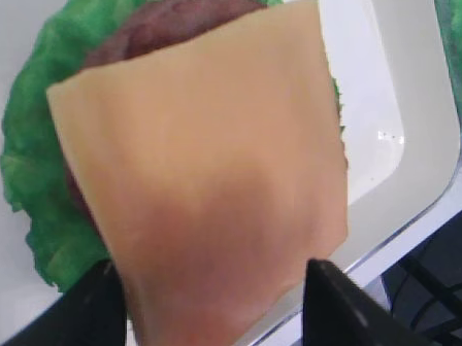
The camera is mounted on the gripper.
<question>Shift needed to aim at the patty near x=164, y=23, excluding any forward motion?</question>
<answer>1.3 cm left / 5.6 cm up</answer>
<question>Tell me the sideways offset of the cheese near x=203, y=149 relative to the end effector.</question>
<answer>0.3 cm left</answer>
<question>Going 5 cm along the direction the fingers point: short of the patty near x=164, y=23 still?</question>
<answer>no</answer>
